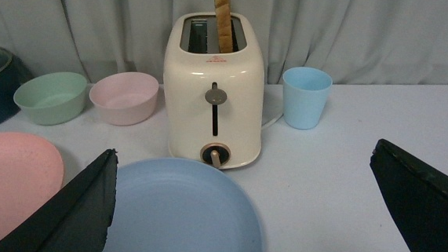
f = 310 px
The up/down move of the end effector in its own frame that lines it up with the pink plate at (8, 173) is 10 inches down.
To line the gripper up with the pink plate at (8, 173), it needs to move 11 inches to the left.
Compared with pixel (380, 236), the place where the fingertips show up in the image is higher.
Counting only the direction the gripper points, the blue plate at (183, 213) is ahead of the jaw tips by 6 inches.
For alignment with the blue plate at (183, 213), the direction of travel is left.
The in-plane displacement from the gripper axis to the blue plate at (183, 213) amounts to 1 inch to the left and 10 inches down.
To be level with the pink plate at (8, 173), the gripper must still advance 9 inches.
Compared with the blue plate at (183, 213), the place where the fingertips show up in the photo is higher.
